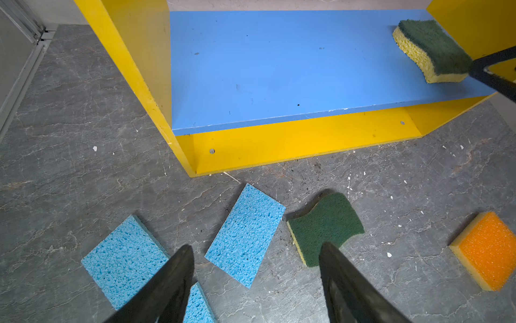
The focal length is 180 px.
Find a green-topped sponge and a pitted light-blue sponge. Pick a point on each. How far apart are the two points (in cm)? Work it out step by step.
Green-topped sponge: at (330, 223), depth ~ 28.6 cm
Pitted light-blue sponge: at (239, 247), depth ~ 26.7 cm
Offset in the image plane ~ 14.5 cm
Depth offset = 28.6 - 26.7 = 1.9 cm
Distance = sqrt(offset in the image plane**2 + depth offset**2) = sqrt(14.5**2 + 1.9**2) = 14.6 cm
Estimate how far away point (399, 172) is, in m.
0.37
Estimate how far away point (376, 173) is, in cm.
36.2
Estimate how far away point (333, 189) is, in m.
0.34
